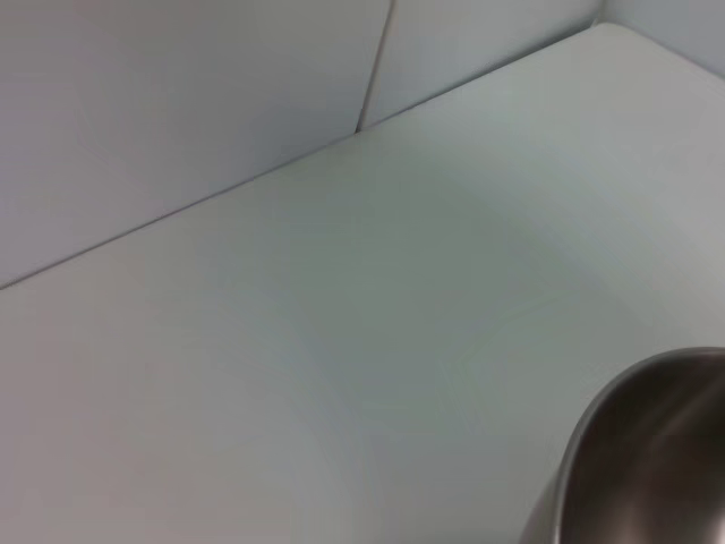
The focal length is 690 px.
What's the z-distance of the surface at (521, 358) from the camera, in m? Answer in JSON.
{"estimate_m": 0.364}
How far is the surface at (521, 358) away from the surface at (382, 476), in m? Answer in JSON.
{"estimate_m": 0.109}
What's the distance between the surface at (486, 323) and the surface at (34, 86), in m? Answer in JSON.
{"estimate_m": 0.244}
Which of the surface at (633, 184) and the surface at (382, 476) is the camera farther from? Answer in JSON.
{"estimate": "surface at (633, 184)"}
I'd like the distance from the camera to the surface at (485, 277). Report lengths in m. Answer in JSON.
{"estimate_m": 0.402}
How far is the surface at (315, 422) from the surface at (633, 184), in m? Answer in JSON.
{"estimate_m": 0.323}
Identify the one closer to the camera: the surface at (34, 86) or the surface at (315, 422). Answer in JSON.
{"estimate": "surface at (34, 86)"}
